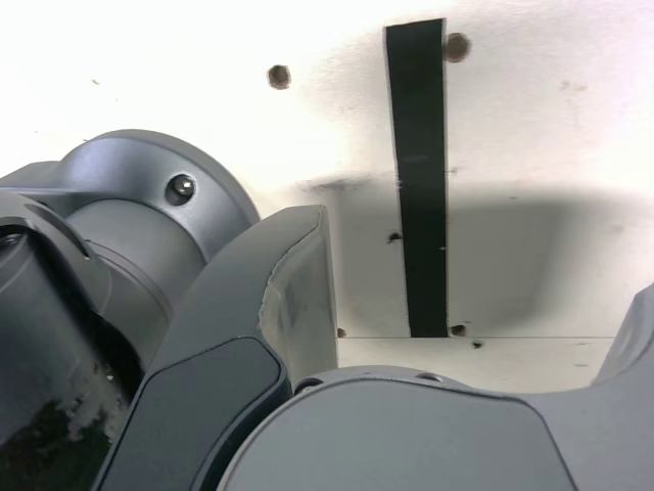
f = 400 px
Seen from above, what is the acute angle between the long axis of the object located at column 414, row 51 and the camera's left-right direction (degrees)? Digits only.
80
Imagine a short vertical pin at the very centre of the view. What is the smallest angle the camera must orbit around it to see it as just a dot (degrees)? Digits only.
35
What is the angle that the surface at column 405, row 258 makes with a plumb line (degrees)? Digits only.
90
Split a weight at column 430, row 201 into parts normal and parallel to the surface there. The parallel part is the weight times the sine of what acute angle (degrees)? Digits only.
0
